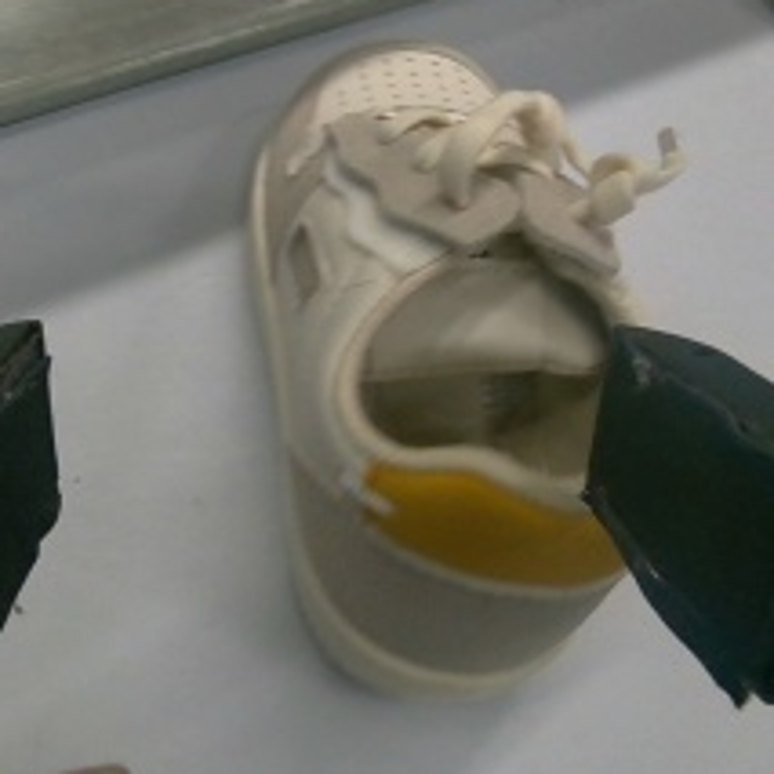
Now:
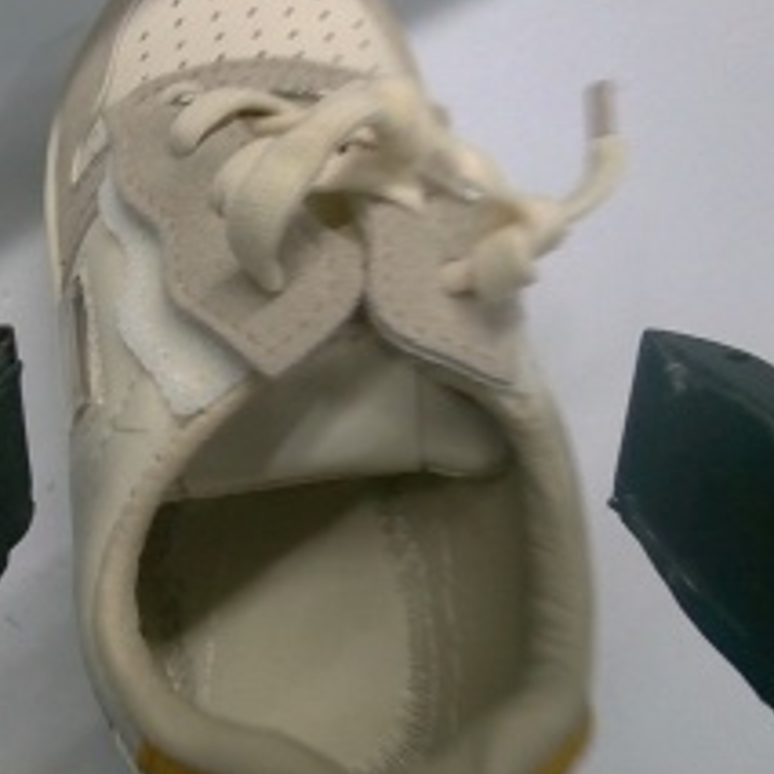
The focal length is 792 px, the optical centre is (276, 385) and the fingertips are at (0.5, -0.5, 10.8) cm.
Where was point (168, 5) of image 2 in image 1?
[357, 78]
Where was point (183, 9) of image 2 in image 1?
[368, 80]
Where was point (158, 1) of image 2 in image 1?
[349, 75]
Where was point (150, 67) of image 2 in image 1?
[348, 108]
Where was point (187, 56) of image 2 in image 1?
[374, 104]
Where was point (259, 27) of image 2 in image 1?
[423, 93]
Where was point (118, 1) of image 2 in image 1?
[318, 75]
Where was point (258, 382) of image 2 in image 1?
[454, 256]
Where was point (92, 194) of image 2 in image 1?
[313, 174]
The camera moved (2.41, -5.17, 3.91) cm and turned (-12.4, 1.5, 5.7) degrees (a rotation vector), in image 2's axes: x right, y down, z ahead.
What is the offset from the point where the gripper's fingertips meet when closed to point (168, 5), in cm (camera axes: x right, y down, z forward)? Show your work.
Match in image 1: (357, 78)
Lens distortion: small
Corrected for the turn = (357, 78) rotated by (12.4, -1.5, -5.7) degrees = (301, -146)
Shift in y = -146 − 5 = -151 px
Pixels from centre = -146 − 385 = -531 px
Depth = (focal length × move down − pixels from centre × move ahead) / shift = (792 × (-5.17) − (-531) × 3.91) / (-151) = (-4094.64 − (-2076.21)) / (-151) = -2018.43 / (-151) = 13.4 cm
Right of the camera = (x − centre x) × depth / focal length = (168 − 276) × 13.4 / 792 = -1.8 cm
Down from the camera = (y − centre y) × depth / focal length = (5 − 385) × 13.4 / 792 = -6.4 cm
From the fingertips = (right, down, depth) − fingertips = (-1.8, -6.4, 13.4) − (0.5, -0.5, 10.8) = (-2.3, -5.9, 2.6) cm
Between the fingers? no
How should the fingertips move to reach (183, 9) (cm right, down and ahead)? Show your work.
Match in image 1: (368, 80)
Lens distortion: small
Corrected for the turn = (368, 80) rotated by (12.4, -1.5, -5.7) degrees = (313, -145)
Shift in y = -145 − 9 = -154 px
Pixels from centre = -145 − 385 = -530 px
Depth = (focal length × move down − pixels from centre × move ahead) / shift = (792 × (-5.17) − (-530) × 3.91) / (-154) = (-4094.64 − (-2072.3)) / (-154) = -2022.34 / (-154) = 13.1 cm
Right of the camera = (x − centre x) × depth / focal length = (183 − 276) × 13.1 / 792 = -1.5 cm
Down from the camera = (y − centre y) × depth / focal length = (9 − 385) × 13.1 / 792 = -6.2 cm
From the fingertips = (right, down, depth) − fingertips = (-1.5, -6.2, 13.1) − (0.5, -0.5, 10.8) = (-2.0, -5.7, 2.3) cm
Between the fingers? no
